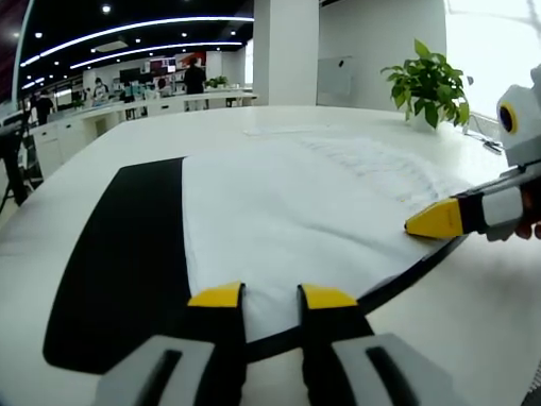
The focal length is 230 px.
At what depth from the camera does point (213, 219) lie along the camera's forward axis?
187 millimetres

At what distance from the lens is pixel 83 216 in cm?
18.2

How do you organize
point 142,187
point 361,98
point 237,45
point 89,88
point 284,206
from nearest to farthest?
point 284,206 → point 142,187 → point 361,98 → point 89,88 → point 237,45

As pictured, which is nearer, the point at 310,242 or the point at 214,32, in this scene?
the point at 310,242

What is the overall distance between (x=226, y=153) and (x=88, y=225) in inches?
9.10

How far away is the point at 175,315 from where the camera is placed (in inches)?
4.21

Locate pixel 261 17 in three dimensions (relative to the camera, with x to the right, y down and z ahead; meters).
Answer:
(-0.119, -2.467, 2.235)

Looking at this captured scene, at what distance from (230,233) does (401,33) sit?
313.7cm

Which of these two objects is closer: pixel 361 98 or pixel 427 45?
pixel 427 45

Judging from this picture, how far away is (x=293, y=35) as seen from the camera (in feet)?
7.432

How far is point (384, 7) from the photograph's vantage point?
1.845 metres

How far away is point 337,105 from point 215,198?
3.557m

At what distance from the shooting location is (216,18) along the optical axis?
11.649 feet

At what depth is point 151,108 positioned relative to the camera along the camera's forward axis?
1858mm

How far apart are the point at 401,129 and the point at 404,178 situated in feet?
1.820

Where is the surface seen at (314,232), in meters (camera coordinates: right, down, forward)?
(0.033, 0.023, 0.168)

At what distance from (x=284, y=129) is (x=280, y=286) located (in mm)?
461

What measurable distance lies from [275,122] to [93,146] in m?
0.530

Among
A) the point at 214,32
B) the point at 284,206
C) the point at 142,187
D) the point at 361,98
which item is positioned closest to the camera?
the point at 284,206

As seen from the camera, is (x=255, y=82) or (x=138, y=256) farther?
(x=255, y=82)

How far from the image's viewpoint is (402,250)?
0.141 meters

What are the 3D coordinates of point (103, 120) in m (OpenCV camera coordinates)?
(-2.174, -1.013, 2.158)

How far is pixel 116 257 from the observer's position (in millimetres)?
140
